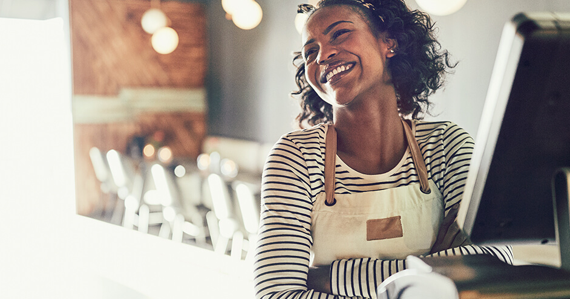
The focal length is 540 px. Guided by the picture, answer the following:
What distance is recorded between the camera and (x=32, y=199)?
873cm

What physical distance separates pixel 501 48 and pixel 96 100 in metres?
7.36

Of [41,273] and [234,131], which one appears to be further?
[234,131]

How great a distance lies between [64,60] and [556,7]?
617cm

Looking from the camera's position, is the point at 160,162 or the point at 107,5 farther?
the point at 107,5

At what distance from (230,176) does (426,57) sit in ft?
13.1

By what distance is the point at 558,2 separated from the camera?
3.67m

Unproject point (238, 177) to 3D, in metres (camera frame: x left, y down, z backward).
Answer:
(0.44, 0.27, -5.08)

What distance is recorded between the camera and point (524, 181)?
0.68m

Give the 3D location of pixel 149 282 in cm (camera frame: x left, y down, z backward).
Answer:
(113, 112, -457)

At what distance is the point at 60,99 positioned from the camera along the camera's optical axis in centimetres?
810

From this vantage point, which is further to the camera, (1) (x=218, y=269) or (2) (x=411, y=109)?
(1) (x=218, y=269)

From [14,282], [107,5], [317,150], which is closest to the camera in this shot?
[317,150]

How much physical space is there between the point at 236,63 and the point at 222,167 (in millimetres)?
2443

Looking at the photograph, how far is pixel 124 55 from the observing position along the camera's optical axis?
24.9 feet

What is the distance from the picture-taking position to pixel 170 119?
311 inches

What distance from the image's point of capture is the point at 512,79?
24.0 inches

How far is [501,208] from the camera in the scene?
690mm

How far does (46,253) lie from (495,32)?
186 inches

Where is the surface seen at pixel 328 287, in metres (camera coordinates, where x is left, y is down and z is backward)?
(-0.09, 0.29, -1.11)

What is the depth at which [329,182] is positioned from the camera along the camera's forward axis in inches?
47.7

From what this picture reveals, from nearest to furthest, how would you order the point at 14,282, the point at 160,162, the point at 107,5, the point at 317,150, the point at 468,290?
the point at 468,290, the point at 317,150, the point at 14,282, the point at 160,162, the point at 107,5

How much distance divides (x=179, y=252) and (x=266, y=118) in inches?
86.9
